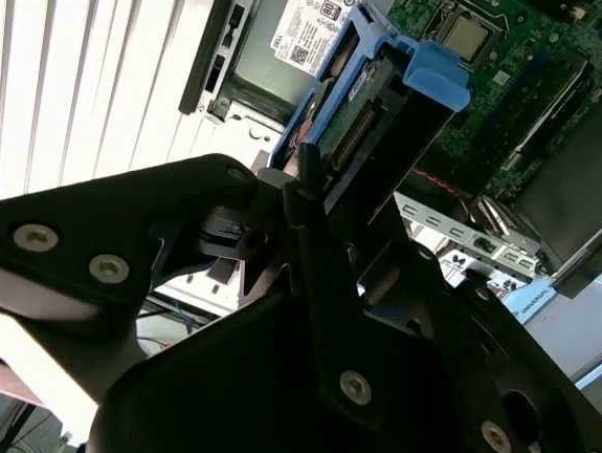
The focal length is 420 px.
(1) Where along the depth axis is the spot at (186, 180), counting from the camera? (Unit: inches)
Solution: I'd say 3.9in.
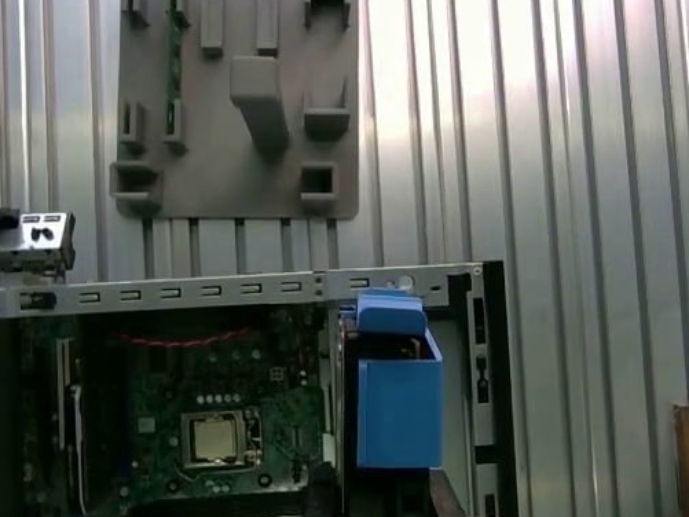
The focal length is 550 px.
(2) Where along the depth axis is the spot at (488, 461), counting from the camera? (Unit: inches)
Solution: I'd say 12.0in.
